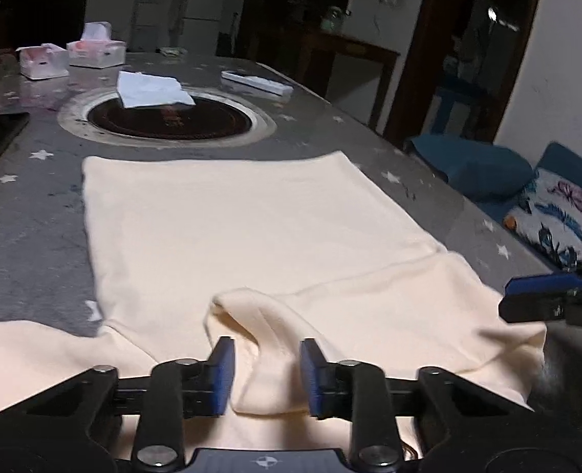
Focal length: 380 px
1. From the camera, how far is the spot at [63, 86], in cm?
About 55.9 centimetres.
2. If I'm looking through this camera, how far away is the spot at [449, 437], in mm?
Somewhere near 60 millimetres.
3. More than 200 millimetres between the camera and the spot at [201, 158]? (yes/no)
yes
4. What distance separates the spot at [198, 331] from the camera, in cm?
About 18.7 centimetres from the camera.
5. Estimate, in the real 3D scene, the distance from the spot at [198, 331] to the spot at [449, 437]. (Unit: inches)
Roughly 5.9 inches in a straight line.
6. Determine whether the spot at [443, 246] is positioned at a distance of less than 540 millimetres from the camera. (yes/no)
yes
